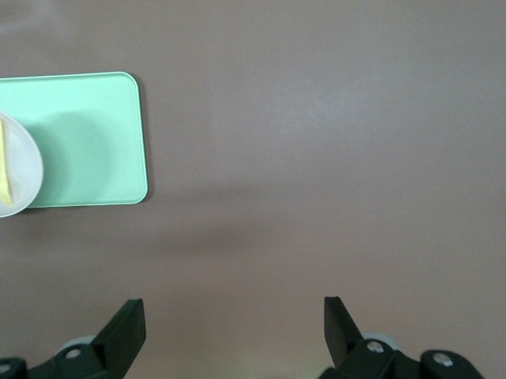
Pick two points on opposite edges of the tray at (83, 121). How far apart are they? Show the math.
Real size ≈ 26.8 cm
Edge pixels: (69, 75), (77, 205)
Apparent size = √((77 - 69)² + (205 - 75)²) = 130 px
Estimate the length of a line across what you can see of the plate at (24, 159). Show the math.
Real size ≈ 17.3 cm
Edge pixels: (21, 125), (21, 210)
Apparent size = 210 - 125 = 85 px
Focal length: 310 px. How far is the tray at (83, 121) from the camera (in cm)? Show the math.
Depth = focal length · real size / apparent size = 310 · 26.8 / 130 = 63.9 cm
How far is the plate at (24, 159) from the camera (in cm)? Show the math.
Depth = focal length · real size / apparent size = 310 · 17.3 / 85 = 63.1 cm
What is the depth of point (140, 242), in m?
0.66
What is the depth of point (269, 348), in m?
0.69
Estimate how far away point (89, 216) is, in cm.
65.8
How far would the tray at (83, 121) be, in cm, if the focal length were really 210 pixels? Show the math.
Depth = focal length · real size / apparent size = 210 · 26.8 / 130 = 43.3 cm
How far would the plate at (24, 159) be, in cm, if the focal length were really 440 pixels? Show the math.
Depth = focal length · real size / apparent size = 440 · 17.3 / 85 = 89.6 cm
